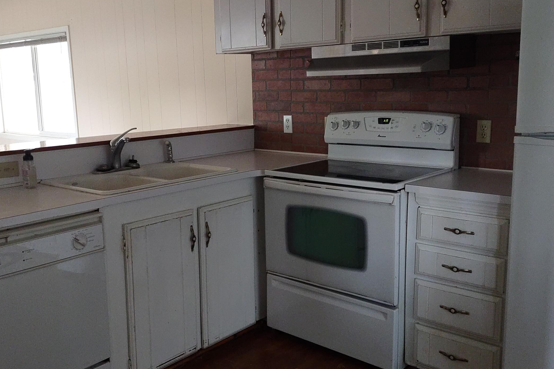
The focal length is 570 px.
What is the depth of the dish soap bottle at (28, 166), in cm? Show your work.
Edge pixels: (26, 150), (30, 188)
Actual size ≈ 17.3 cm
Apparent size = √((30 − 26)² + (188 − 150)²) = 38 px
Depth = focal length × actual size ÷ apparent size = 570 × 17.3 ÷ 38 = 259.5 cm
